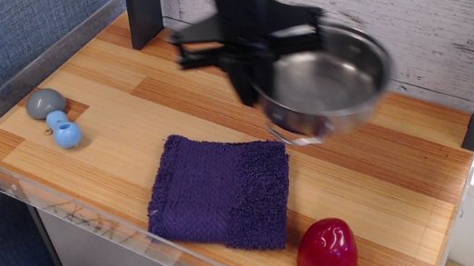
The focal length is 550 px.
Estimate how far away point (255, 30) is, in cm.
35.8
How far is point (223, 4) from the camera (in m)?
0.343
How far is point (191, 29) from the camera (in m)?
0.376
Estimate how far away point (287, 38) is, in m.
0.378
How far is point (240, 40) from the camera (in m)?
0.362
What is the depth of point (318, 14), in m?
0.359
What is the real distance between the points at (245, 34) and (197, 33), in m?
0.035
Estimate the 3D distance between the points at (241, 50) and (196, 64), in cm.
3.3
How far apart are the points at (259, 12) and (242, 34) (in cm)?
2.0
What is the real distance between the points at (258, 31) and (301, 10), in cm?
3.3
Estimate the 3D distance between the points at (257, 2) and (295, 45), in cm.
4.9
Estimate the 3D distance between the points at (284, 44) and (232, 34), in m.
0.038
